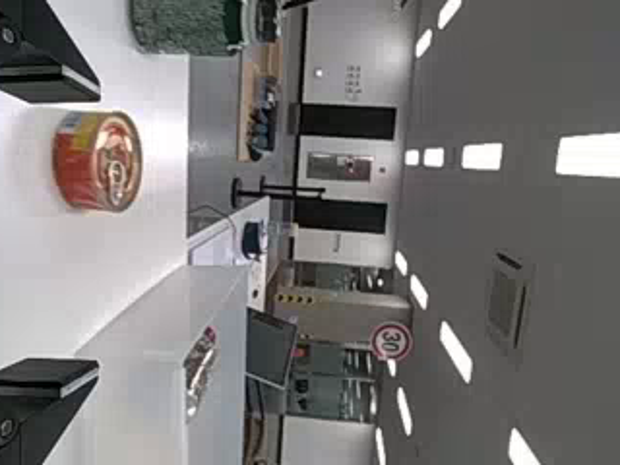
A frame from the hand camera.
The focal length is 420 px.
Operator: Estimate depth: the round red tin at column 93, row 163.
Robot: 0.276 meters
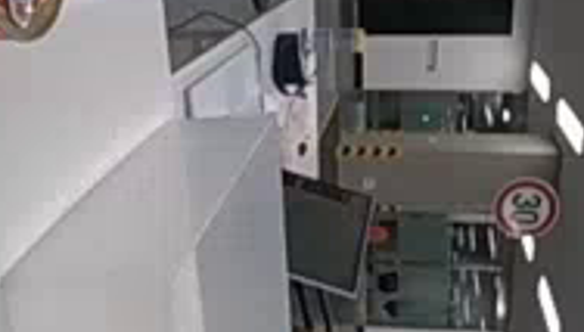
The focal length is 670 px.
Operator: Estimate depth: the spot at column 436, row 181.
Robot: 7.856 meters
